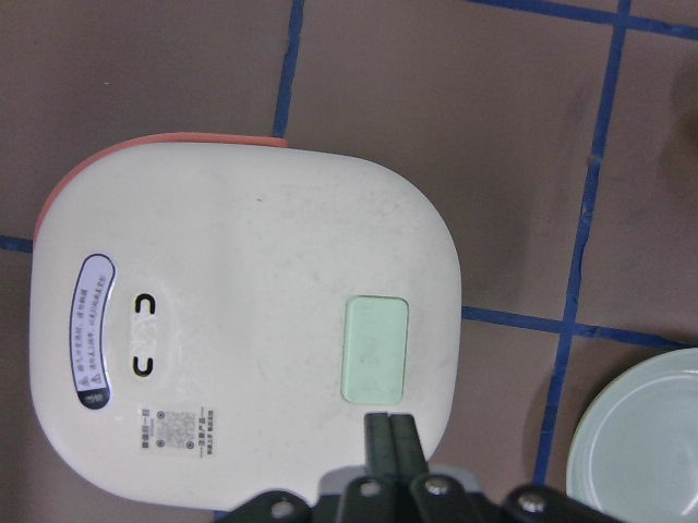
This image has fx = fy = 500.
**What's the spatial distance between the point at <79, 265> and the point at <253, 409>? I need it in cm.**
9.1 cm.

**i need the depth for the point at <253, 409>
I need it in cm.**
20.5 cm.

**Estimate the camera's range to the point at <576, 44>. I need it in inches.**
15.0 in.

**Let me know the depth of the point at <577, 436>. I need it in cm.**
37.8 cm.

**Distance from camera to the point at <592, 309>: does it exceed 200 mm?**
Yes.

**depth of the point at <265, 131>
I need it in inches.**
15.0 in.

